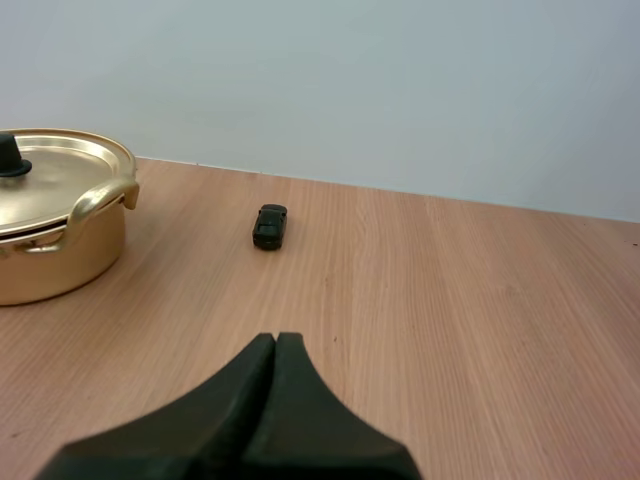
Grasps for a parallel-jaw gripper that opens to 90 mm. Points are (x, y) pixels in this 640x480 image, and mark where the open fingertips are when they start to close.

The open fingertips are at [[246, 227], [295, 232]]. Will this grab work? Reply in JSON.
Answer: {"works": true}

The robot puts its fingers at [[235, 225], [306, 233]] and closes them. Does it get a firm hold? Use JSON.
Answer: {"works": true}

